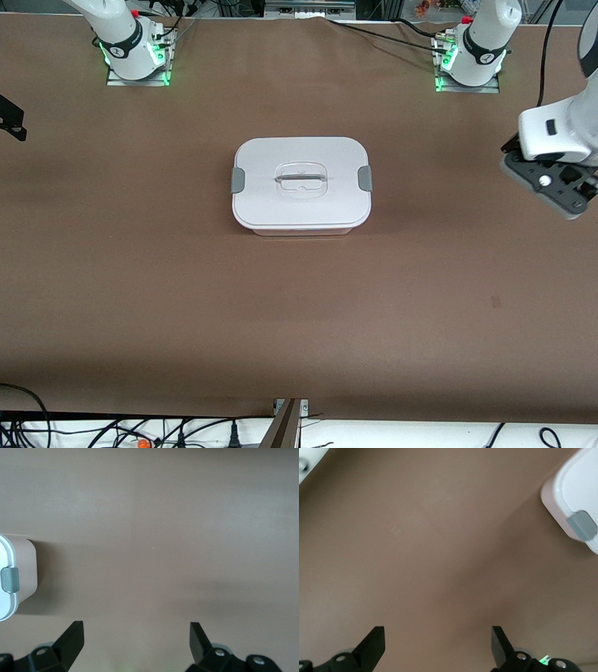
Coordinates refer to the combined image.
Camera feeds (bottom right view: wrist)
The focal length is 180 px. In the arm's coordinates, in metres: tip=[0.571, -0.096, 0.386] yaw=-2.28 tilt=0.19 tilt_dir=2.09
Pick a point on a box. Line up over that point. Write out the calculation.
Box: pixel (572, 504)
Spot straight below the gripper: (454, 548)
Error right in the picture: about 0.241 m
Error up in the picture: about 0.115 m
Picture right, in the arm's axes = (cos(yaw), sin(yaw)) = (cos(-2.28), sin(-2.28)) = (-0.651, -0.759)
Picture up, in the arm's axes = (-sin(yaw), cos(yaw)) = (0.759, -0.651)
Move = error right * picture right + error up * picture up = 0.241 * (-0.651, -0.759) + 0.115 * (0.759, -0.651) = (-0.070, -0.258) m
Target = tip + move = (0.571, -0.096) + (-0.070, -0.258) = (0.501, -0.354) m
Length of the move = sqrt((-0.070)^2 + (-0.258)^2) = 0.267 m
Already lined up (within 0.02 m)? 0.267 >= 0.02, so no
